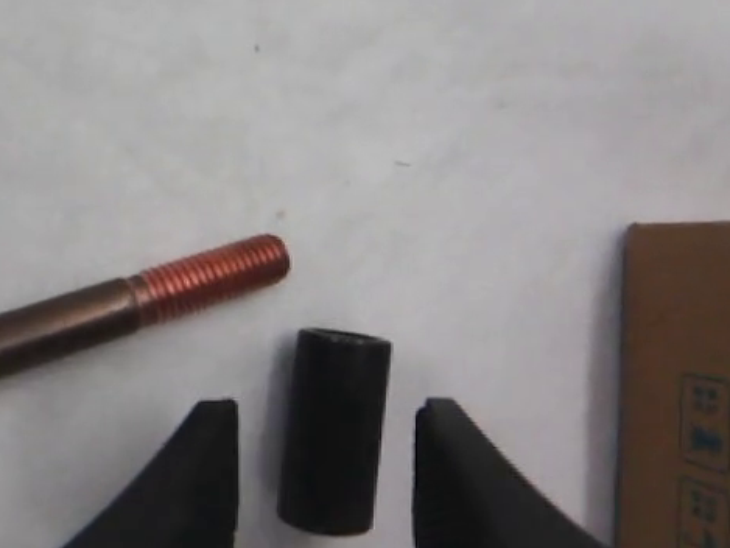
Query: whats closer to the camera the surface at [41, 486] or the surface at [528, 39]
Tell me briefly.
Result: It looks like the surface at [41, 486] is nearer.
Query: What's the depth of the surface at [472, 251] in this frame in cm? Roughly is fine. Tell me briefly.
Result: 17 centimeters, roughly.
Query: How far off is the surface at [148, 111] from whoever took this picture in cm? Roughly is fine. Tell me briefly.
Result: Somewhere near 13 centimeters.
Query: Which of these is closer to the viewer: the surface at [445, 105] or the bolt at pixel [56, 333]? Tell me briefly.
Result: The closer one is the bolt at pixel [56, 333].
